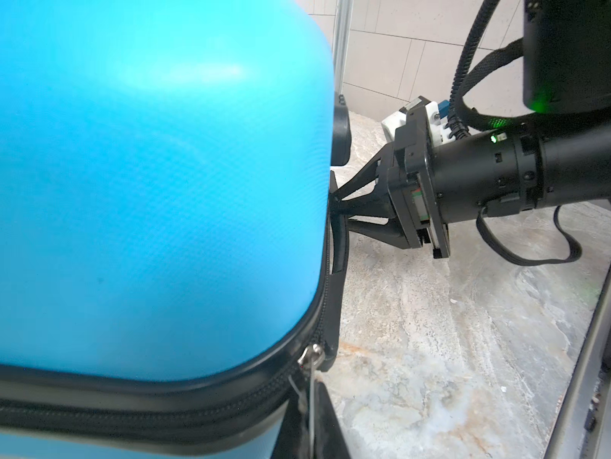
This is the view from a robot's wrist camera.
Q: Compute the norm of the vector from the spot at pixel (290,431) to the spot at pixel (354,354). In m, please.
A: around 0.172 m
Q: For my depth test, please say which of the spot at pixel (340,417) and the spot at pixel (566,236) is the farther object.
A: the spot at pixel (566,236)
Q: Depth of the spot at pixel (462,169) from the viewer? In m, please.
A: around 0.182 m
